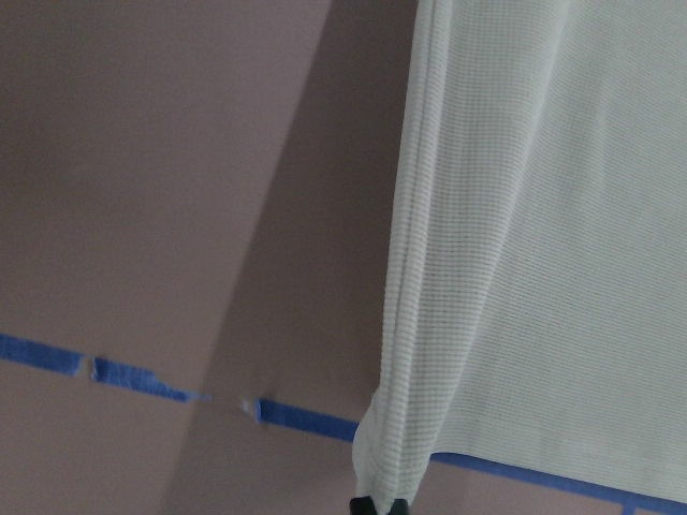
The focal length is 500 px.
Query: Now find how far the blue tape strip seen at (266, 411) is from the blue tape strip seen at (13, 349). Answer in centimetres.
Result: 11
